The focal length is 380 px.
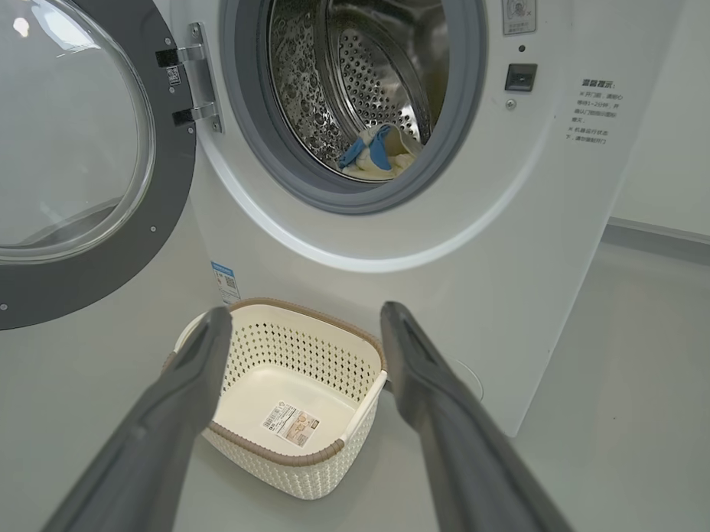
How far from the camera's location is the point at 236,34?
43.4 cm

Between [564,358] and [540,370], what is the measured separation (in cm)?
28.7

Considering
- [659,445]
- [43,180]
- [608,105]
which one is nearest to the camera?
[608,105]

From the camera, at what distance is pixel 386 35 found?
0.676m

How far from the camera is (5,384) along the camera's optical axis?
0.619 metres

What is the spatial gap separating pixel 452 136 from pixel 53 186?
0.442m

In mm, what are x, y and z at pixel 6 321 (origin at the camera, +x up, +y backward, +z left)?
(-64, -381, 397)

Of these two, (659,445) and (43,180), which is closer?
(43,180)

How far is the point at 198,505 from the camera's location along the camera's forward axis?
465 millimetres

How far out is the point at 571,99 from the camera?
30.4cm

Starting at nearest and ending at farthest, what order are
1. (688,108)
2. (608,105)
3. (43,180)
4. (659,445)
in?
(608,105) < (43,180) < (659,445) < (688,108)

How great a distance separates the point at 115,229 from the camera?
18.29 inches

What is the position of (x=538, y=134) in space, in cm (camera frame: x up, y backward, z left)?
(11.0, -33.6, -15.1)

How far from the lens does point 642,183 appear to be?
0.868 m

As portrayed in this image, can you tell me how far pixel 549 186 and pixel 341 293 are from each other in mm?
300

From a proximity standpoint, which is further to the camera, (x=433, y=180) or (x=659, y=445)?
(x=659, y=445)

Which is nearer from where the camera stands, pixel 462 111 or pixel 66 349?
pixel 462 111

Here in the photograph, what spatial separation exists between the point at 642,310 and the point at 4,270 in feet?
3.386

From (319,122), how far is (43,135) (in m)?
0.425

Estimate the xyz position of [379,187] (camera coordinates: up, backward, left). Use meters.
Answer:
(0.092, -0.451, -0.027)

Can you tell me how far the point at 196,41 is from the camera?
0.456 m

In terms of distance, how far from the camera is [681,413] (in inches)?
23.79

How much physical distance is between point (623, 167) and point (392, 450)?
1.414 feet
